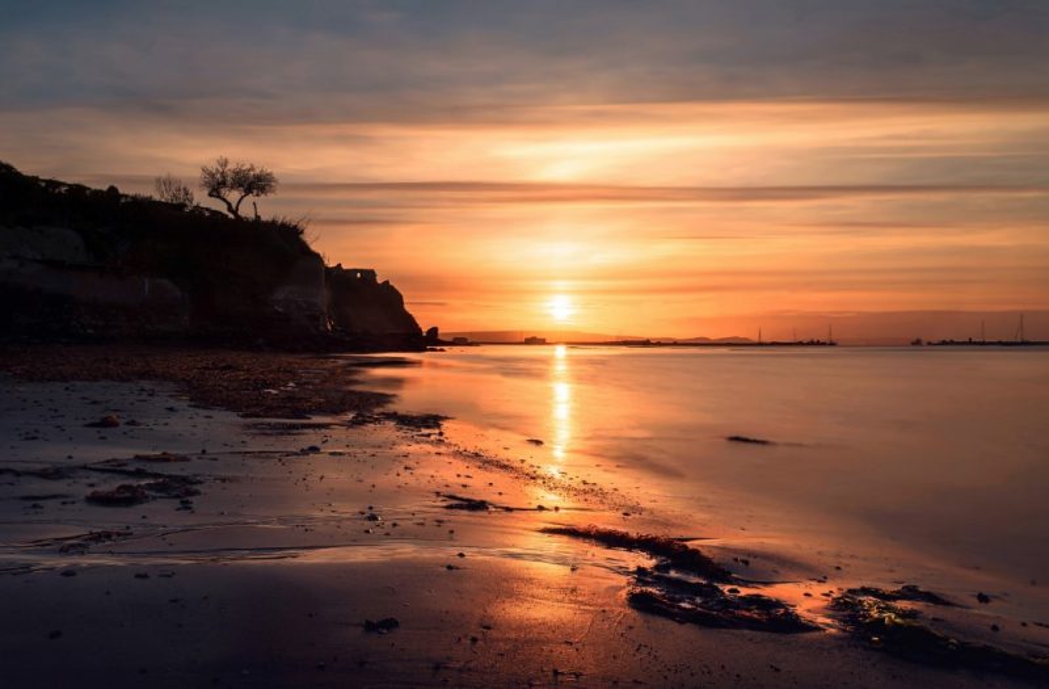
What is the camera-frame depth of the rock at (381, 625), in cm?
421.5
